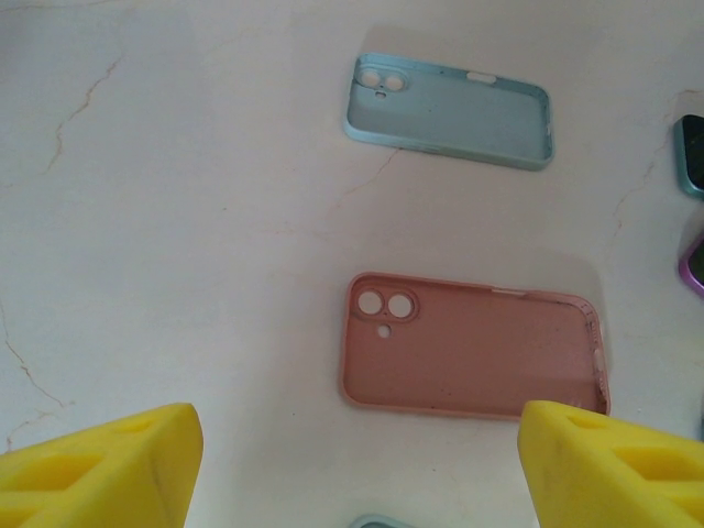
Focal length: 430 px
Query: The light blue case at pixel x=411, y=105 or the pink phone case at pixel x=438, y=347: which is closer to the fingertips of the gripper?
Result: the pink phone case
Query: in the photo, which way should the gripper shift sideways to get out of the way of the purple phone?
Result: left
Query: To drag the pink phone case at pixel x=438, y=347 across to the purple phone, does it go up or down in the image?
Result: up
